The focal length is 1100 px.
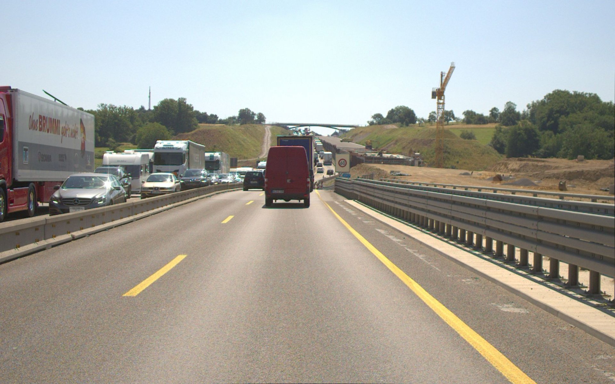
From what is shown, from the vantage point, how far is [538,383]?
8223 millimetres

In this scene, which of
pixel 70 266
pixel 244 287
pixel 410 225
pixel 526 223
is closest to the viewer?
pixel 244 287

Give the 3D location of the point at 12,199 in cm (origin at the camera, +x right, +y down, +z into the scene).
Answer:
(-864, 33, 3238)

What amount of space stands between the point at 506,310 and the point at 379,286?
2.89 m

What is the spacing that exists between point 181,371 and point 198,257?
11066mm

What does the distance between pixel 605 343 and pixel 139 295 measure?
5970 mm

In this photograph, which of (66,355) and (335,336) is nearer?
(66,355)

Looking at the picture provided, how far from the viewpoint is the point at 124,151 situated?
2556 inches

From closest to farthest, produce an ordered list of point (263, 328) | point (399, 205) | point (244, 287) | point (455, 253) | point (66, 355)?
point (66, 355)
point (263, 328)
point (244, 287)
point (455, 253)
point (399, 205)

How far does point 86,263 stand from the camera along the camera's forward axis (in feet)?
60.3

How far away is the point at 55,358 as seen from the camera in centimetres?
900

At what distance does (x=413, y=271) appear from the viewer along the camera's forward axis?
1728cm

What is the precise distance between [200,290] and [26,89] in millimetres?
21418

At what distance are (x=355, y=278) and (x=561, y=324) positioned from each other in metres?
5.00

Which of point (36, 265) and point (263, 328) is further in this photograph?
point (36, 265)

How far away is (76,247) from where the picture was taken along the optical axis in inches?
867

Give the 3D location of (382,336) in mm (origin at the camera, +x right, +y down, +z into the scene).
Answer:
(726, 1394, 10379)

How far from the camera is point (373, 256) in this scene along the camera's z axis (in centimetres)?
2010

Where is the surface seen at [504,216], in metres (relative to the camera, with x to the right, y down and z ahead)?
(3.27, 0.47, 17.99)

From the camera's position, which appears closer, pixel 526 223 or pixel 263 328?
pixel 263 328

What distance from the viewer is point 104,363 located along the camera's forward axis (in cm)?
887

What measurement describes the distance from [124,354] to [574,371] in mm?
3732

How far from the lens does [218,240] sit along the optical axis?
2449 cm
